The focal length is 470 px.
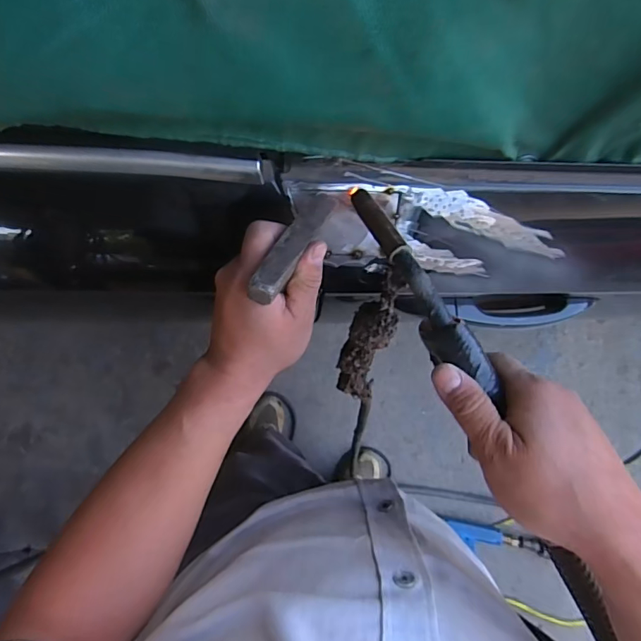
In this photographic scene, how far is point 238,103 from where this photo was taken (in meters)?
0.245

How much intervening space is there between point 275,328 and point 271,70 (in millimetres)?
173

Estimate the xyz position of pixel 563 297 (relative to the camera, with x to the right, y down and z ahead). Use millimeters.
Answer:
(269, -30, 542)

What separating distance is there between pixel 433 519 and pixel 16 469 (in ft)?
4.229

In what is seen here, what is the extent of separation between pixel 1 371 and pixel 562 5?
147.2 centimetres

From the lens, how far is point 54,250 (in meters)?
1.501

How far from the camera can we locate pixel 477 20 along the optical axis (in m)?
0.240

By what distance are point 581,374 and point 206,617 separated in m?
1.379

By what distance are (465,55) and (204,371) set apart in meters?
0.276

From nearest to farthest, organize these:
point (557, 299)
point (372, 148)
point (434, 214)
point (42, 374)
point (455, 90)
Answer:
point (455, 90), point (372, 148), point (434, 214), point (557, 299), point (42, 374)

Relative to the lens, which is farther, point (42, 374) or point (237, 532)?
point (42, 374)

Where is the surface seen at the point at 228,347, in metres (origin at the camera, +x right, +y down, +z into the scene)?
(-0.071, 0.018, 0.354)

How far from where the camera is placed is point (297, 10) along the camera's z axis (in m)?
0.212

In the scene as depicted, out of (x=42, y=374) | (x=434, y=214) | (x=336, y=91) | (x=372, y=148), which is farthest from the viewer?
(x=42, y=374)

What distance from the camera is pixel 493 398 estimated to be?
0.313 meters

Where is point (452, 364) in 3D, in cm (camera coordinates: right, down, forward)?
(8.3, 2.6, 31.3)

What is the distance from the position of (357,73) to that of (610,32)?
0.176 m

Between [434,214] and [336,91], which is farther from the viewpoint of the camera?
[434,214]

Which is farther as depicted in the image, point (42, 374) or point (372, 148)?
point (42, 374)

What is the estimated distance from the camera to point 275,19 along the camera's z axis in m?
0.214

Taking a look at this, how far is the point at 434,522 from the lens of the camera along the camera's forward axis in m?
0.422

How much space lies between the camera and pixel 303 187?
0.381 meters

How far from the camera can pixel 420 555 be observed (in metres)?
0.339
